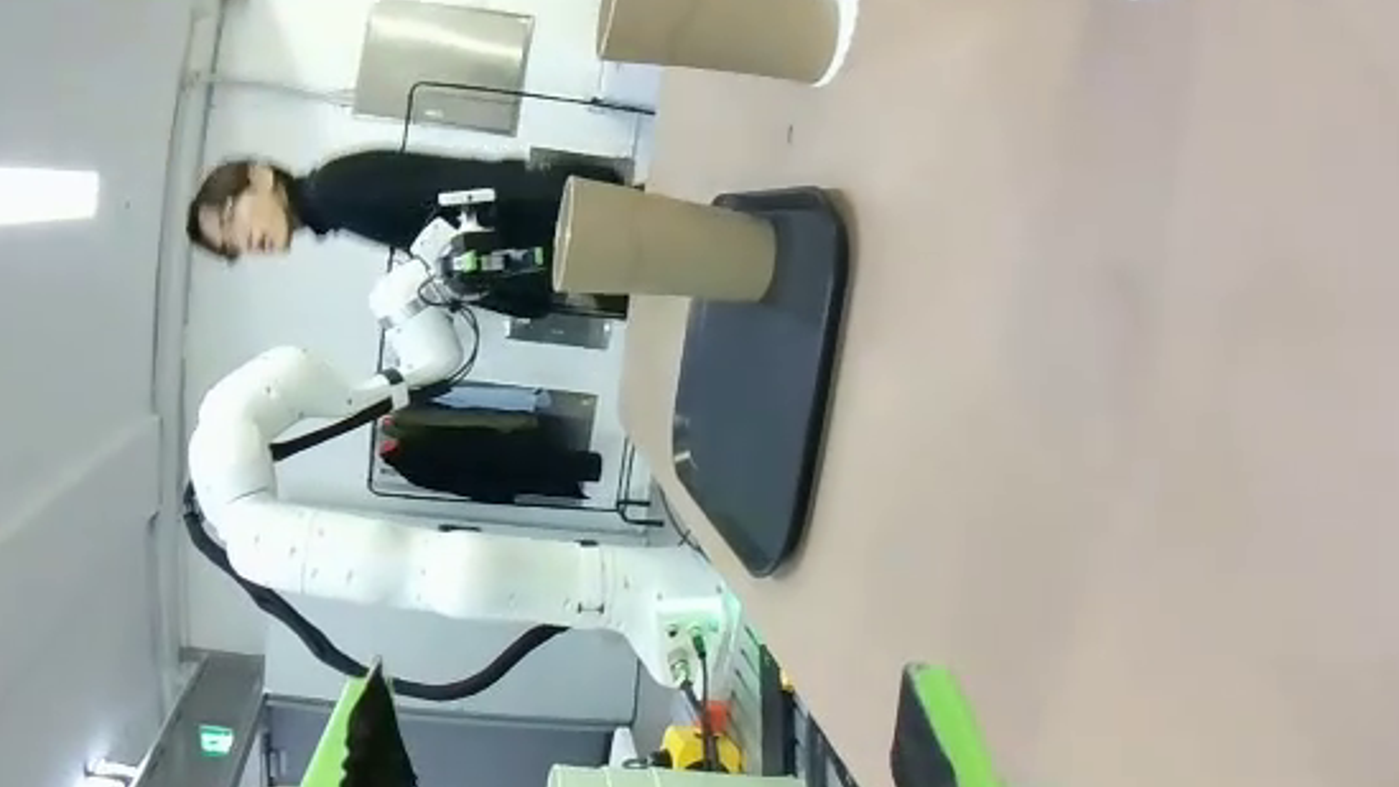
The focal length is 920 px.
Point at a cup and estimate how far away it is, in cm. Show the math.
Pixel: (628, 243)
Edges: (556, 234), (774, 252)
Size in the image = sqrt((774 - 556)**2 + (252 - 234)**2) = 219 px
True size ~ 16.1 cm
Distance = focal length * true size / size in the image = 920 * 16.1 / 219 = 67.6 cm
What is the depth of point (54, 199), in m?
2.821
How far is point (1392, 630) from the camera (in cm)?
17.4
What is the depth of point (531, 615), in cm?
109.9
